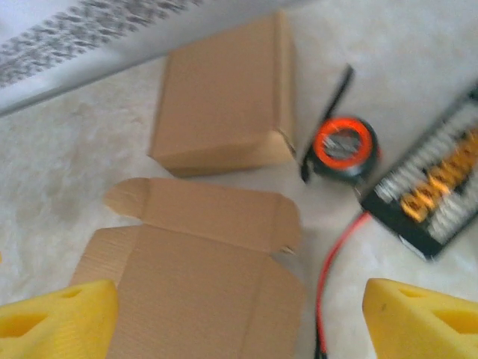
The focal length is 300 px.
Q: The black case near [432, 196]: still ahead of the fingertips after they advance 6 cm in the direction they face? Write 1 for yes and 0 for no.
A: 1
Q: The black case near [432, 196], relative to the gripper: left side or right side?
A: right
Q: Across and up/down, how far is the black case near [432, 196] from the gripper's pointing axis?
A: right by 14.2 cm and down by 3.0 cm
